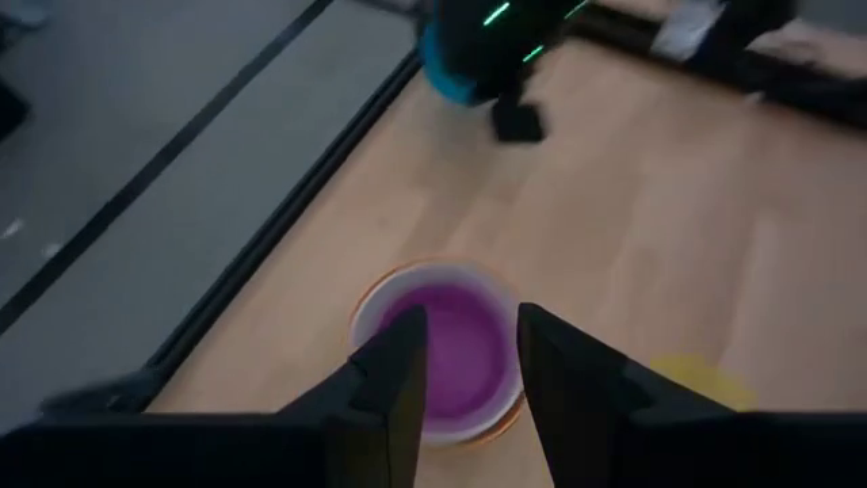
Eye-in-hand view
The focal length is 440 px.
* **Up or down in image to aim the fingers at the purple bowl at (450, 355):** down
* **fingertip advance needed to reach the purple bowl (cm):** 25.9
